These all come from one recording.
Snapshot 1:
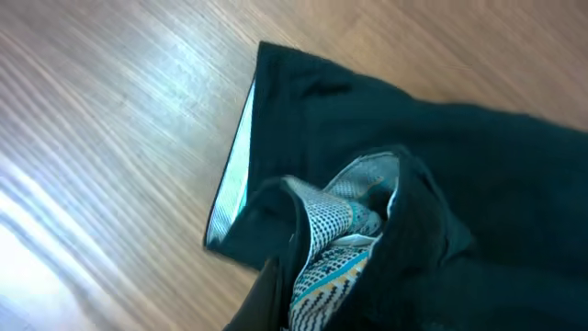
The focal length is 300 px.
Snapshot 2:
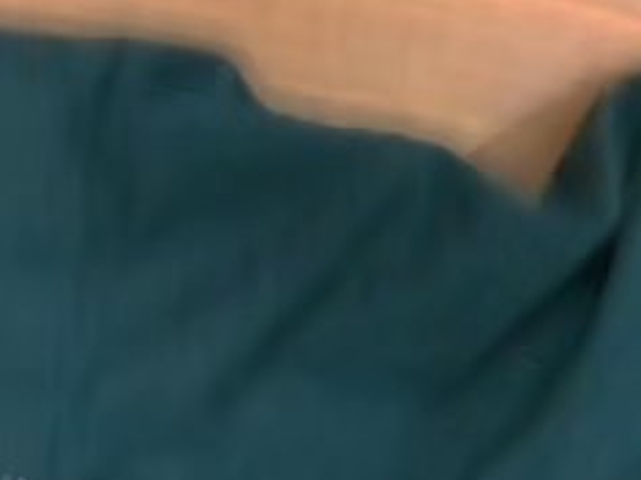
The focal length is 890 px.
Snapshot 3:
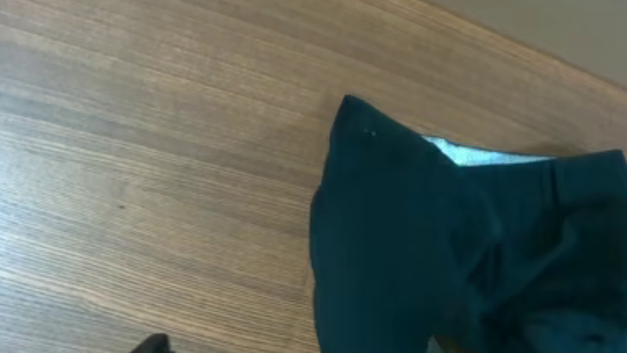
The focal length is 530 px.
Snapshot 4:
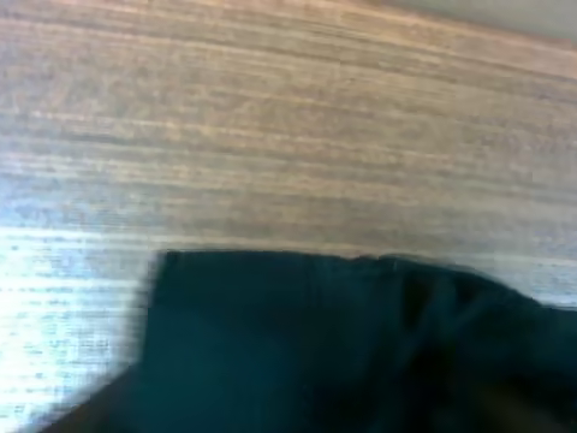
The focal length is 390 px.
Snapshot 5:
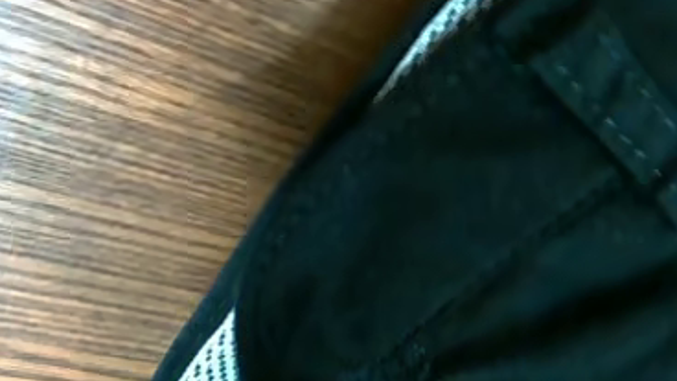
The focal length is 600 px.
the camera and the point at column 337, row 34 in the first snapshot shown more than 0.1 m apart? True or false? True.
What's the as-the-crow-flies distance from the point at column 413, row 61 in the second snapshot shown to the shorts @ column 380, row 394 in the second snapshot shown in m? 0.186
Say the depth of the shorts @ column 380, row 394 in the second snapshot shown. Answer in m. 0.404
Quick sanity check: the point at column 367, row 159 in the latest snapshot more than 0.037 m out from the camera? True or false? True.
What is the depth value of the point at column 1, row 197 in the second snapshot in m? 0.347
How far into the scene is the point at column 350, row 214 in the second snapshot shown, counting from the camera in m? 0.416
